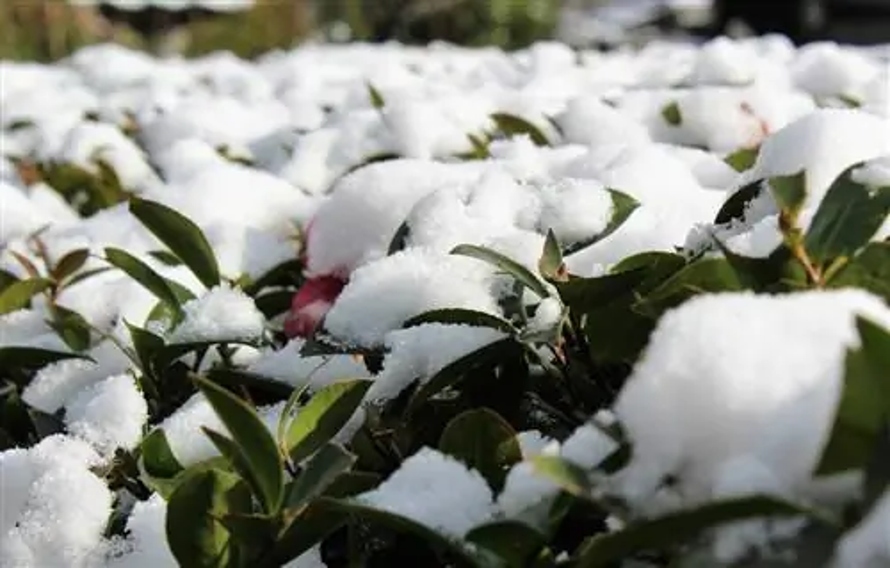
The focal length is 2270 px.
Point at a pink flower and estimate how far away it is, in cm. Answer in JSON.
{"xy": [312, 298], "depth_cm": 100.4}
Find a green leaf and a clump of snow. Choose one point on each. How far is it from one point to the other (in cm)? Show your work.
Green leaf: pixel (250, 444), depth ≈ 76.2 cm
Clump of snow: pixel (408, 292), depth ≈ 89.5 cm
Difference across the image ≈ 7.2 cm
Depth difference = 89.5 − 76.2 = 13.3 cm
Distance = √(difference across the image² + depth difference²) = √(7.2² + 13.3²) = 15.1 cm
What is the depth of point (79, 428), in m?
0.91
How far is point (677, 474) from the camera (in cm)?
69.1
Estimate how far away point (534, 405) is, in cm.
84.7
